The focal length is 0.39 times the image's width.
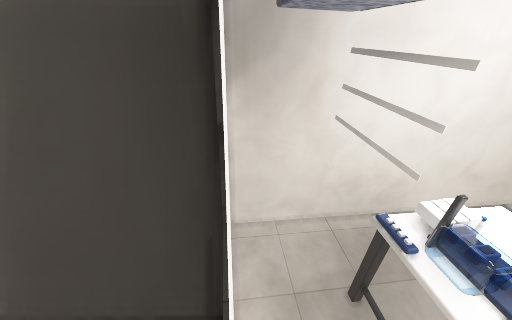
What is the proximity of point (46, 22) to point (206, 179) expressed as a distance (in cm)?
67.9

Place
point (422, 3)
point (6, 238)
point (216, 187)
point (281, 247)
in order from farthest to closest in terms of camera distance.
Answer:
point (281, 247) > point (422, 3) > point (216, 187) > point (6, 238)

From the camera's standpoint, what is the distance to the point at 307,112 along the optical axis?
1803 mm

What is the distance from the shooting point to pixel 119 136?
15.8 centimetres

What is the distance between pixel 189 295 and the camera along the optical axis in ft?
1.29

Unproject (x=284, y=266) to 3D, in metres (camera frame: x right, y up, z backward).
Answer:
(0.262, -0.978, -1.942)

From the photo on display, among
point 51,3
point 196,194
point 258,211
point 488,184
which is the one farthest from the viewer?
point 488,184

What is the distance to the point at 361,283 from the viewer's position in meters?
1.56

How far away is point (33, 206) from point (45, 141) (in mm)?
28

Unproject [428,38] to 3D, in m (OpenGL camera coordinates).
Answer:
(1.325, 0.933, -1.623)

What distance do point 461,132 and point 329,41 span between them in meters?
1.74

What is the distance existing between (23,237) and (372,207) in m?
2.91

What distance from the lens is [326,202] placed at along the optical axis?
2382 mm

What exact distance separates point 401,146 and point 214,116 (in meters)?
1.89

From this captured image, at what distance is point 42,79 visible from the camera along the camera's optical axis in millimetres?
93

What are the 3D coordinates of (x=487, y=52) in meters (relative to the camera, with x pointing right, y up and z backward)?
(1.905, 0.885, -1.739)

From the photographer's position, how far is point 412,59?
0.82 metres

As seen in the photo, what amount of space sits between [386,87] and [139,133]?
2.08 m

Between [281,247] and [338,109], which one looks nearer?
[338,109]

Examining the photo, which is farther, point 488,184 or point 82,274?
point 488,184

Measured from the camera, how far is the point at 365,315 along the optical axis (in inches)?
63.78

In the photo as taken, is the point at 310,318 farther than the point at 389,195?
No

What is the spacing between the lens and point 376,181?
231.6 cm
